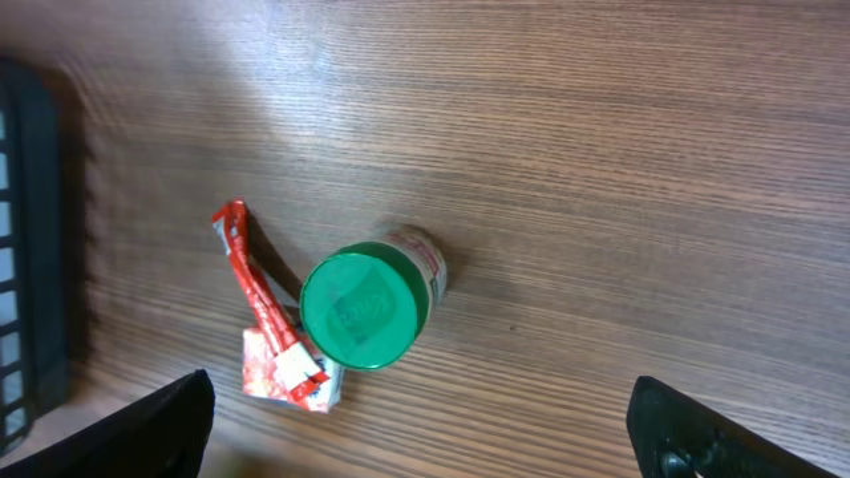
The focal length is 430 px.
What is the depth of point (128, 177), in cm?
34.5
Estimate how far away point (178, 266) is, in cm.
35.1
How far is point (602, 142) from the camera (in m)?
0.260
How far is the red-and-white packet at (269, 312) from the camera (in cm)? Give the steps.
Physical size ~ 15.0 cm
Opposite edges: (220, 210), (309, 393)
Apparent size = sqrt((309 - 220)**2 + (393 - 210)**2) = 203 px
Distance from the camera = focal length * physical size / apparent size = 430 * 15.0 / 203 = 31.8 cm
